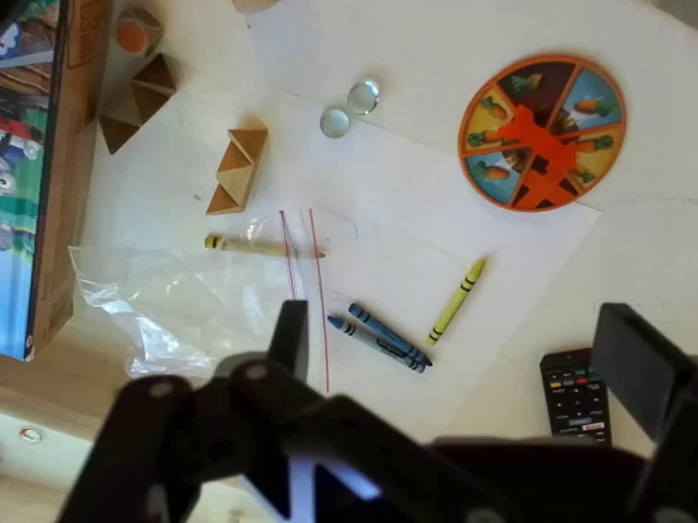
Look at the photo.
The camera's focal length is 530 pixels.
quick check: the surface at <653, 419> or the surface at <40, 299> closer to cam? The surface at <653, 419>.
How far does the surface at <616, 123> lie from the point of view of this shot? Roughly 0.311 m.
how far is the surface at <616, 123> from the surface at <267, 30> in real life Roughly 0.207 m.
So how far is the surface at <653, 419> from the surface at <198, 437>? Roughly 0.106 m.
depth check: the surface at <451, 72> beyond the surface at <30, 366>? Nope.
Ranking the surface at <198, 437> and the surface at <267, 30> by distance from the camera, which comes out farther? The surface at <267, 30>.
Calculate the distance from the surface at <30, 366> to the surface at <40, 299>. Roughly 0.146 m.
